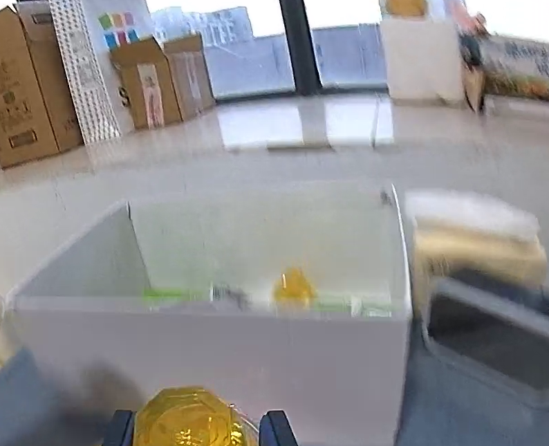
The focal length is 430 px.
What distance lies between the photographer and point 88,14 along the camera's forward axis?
0.810m

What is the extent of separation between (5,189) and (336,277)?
662 millimetres

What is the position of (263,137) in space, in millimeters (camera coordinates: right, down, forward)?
(-13, -127, 621)

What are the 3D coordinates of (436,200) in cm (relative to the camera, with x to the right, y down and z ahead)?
(14.7, -2.5, 36.7)

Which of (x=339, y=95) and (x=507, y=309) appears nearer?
(x=507, y=309)

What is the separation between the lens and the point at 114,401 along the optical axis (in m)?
0.288

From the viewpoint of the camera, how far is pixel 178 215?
44.5 centimetres

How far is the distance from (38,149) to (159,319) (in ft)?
2.741

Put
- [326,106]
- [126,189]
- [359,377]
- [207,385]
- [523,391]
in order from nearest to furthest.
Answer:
[359,377], [207,385], [523,391], [126,189], [326,106]

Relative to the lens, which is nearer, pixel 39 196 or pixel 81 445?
pixel 81 445

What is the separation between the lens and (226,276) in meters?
0.459

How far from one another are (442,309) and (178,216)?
0.914 feet

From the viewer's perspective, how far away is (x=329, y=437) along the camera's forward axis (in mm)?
255

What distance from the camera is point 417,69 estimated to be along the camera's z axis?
2.639 ft

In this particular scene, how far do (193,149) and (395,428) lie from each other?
484 millimetres

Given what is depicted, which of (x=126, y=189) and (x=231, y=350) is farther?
(x=126, y=189)

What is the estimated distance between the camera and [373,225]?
1.319ft

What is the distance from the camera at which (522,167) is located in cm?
47.7

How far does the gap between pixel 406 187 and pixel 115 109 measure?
0.671 m

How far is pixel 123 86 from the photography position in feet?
3.000

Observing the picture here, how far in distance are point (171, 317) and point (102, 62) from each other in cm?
82.1

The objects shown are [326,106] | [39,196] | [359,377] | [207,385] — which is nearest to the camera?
[359,377]

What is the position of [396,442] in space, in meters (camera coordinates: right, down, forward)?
(0.091, 0.146, 0.260)
